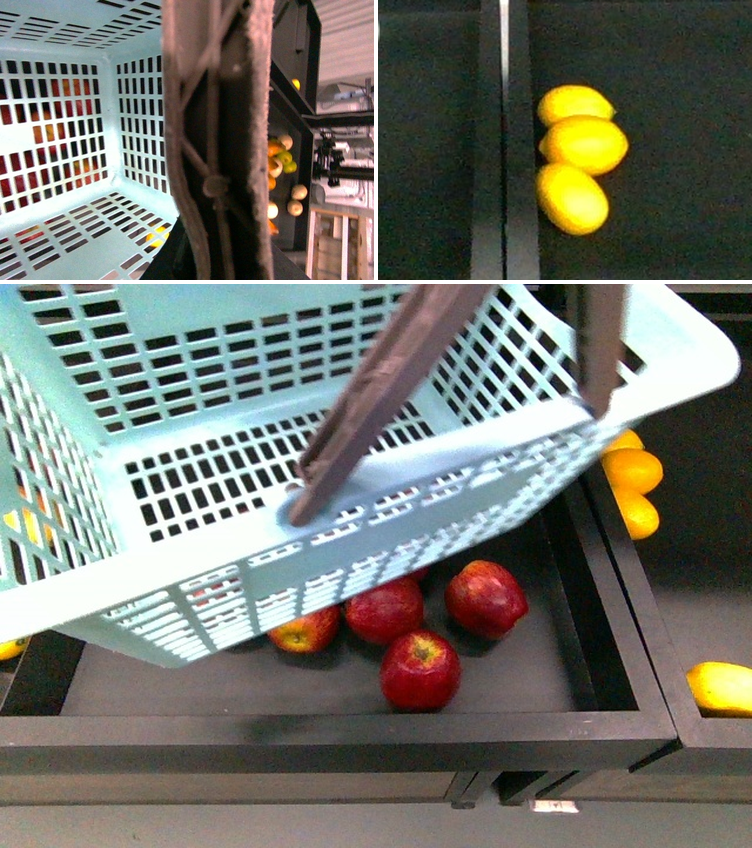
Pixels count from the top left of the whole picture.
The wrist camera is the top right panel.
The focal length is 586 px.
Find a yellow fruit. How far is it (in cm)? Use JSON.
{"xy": [582, 142], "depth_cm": 61.3}
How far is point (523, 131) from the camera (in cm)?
60.1
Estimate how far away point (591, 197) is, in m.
0.562
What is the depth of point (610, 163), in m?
0.618
